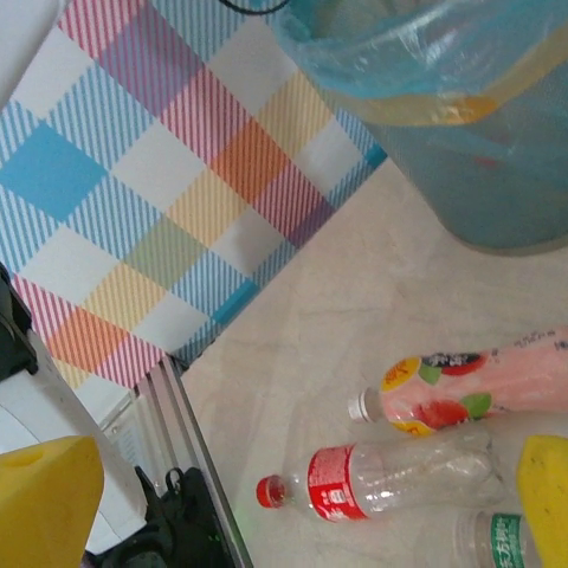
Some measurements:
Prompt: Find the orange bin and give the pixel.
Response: Orange bin not visible.

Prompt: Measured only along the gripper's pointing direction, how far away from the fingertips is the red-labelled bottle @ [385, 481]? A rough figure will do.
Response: 204 millimetres.

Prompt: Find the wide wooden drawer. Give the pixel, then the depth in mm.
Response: Not in the image.

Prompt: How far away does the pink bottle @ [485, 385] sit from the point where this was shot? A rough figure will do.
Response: 361 millimetres.

